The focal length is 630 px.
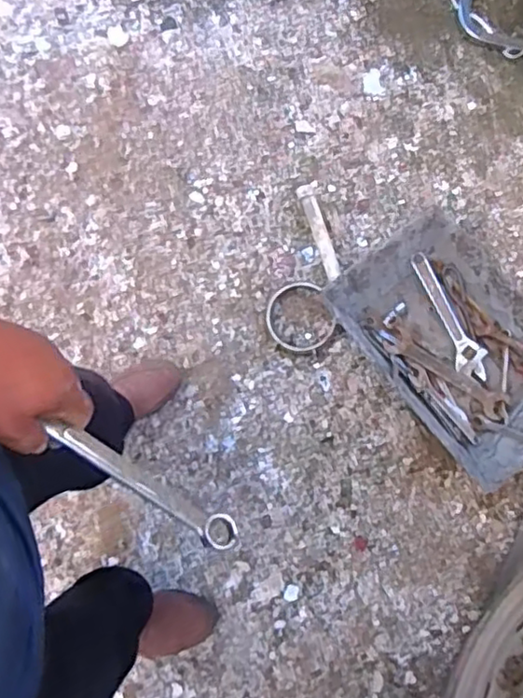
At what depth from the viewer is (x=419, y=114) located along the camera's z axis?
4.414 ft

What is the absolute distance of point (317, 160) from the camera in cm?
134.8

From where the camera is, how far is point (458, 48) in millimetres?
1359

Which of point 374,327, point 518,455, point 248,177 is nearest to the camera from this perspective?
point 518,455

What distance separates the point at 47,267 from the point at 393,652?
38.99 inches

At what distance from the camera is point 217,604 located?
1.143 metres

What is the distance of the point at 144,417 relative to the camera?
1256 millimetres

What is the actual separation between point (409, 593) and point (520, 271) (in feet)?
2.177

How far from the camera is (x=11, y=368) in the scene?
17.56 inches

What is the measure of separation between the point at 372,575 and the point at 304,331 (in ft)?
1.527

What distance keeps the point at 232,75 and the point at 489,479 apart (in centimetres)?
102.8

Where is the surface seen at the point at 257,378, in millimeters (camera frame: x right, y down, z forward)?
(-5, 55, 1264)

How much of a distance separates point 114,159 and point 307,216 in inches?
17.82

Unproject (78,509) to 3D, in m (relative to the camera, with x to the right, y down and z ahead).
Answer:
(-0.326, 0.284, 1.221)

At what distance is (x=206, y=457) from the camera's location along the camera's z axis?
1.237 metres

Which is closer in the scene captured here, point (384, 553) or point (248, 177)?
point (384, 553)

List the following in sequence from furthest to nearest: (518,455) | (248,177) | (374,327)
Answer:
(248,177) > (374,327) > (518,455)

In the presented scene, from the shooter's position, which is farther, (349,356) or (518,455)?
(349,356)

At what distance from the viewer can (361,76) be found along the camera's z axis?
1.377 m

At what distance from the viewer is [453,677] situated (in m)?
1.045

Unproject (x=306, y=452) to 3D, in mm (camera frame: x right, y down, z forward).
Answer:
(89, 194, 1227)

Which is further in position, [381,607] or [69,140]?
[69,140]

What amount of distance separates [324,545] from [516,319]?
554mm
